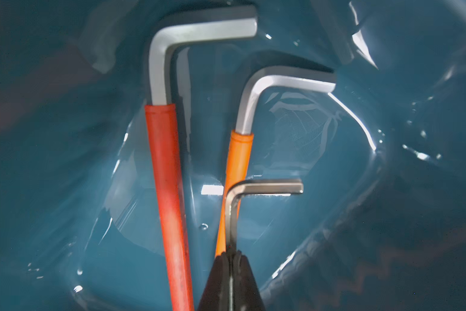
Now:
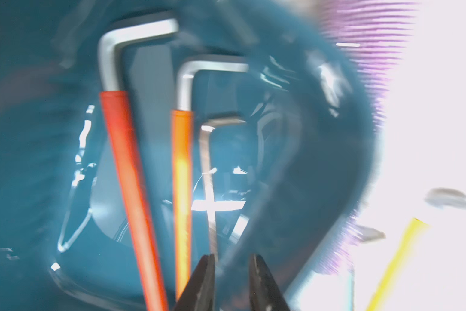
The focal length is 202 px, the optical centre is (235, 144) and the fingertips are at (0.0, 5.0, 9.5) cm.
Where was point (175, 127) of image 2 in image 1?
[233, 155]
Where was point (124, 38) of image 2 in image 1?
[185, 38]
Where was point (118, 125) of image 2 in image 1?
[164, 147]
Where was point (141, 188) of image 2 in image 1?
[181, 218]
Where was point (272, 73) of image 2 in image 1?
[363, 98]
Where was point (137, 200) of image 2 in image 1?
[178, 235]
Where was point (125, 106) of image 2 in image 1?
[173, 123]
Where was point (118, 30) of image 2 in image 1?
[178, 27]
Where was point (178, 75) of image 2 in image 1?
[244, 89]
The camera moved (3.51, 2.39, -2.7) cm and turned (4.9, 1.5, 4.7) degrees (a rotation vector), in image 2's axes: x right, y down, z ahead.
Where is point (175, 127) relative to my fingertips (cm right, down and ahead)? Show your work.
In image 1: (233, 155)
Lens distortion: small
Corrected for the turn = (233, 155) rotated by (-4.9, -1.5, -4.7) degrees = (229, 173)
Disparity in x = 229 − 175 = 54 px
Pixels from centre = 229 − 235 = -6 px
Depth = (focal length × move right − pixels from centre × move ahead) / disparity = (202 × 3.51 − (-6) × (-2.7)) / 54 = (709.02 − 16.2) / 54 = 692.82 / 54 = 12.8 cm
Right of the camera = (x − centre x) × depth / focal length = (175 − 235) × 12.8 / 202 = -3.8 cm
Down from the camera = (y − centre y) × depth / focal length = (127 − 144) × 12.8 / 202 = -1.1 cm
From the fingertips = (right, down, depth) − fingertips = (-3.8, -1.1, 12.8) − (0.0, 5.0, 9.5) = (-3.8, -6.1, 3.3) cm
Would the fingertips close on that exact spot? no
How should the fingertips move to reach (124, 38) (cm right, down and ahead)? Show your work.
In image 1: (185, 38)
Lens distortion: small
Corrected for the turn = (185, 38) rotated by (-4.9, -1.5, -4.7) degrees = (174, 63)
Disparity in x = 174 − 124 = 50 px
Pixels from centre = 174 − 235 = -61 px
Depth = (focal length × move right − pixels from centre × move ahead) / disparity = (202 × 3.51 − (-61) × (-2.7)) / 50 = (709.02 − 164.7) / 50 = 544.32 / 50 = 10.9 cm
Right of the camera ≈ -6.0 cm
Down from the camera ≈ -5.3 cm
From the fingertips = (right, down, depth) − fingertips = (-6.0, -5.3, 10.9) − (0.0, 5.0, 9.5) = (-6.0, -10.3, 1.4) cm
Would the fingertips close on that exact spot? no
